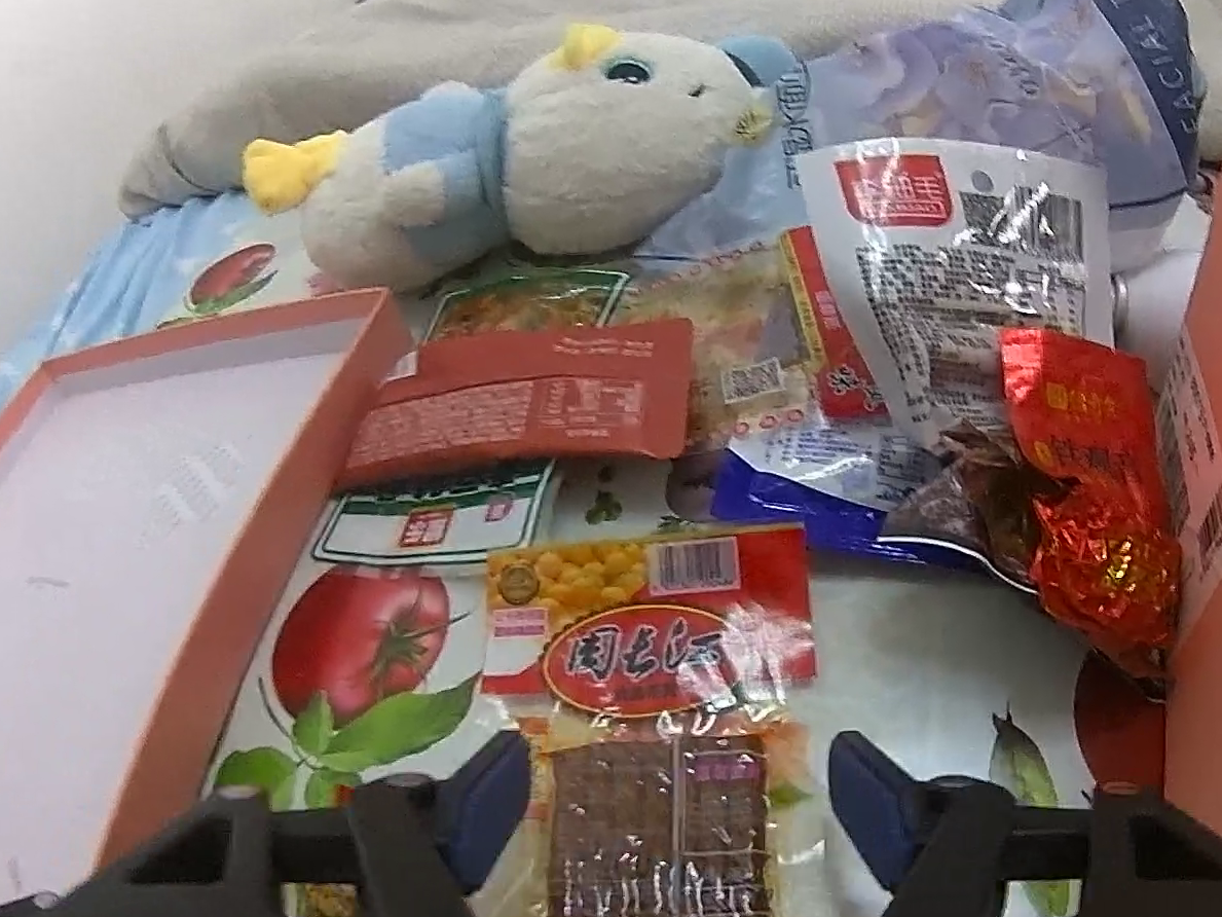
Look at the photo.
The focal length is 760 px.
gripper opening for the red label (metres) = 0.03
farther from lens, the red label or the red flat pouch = red flat pouch
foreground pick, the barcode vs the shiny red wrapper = shiny red wrapper
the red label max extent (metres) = 0.05
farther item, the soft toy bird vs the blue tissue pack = soft toy bird
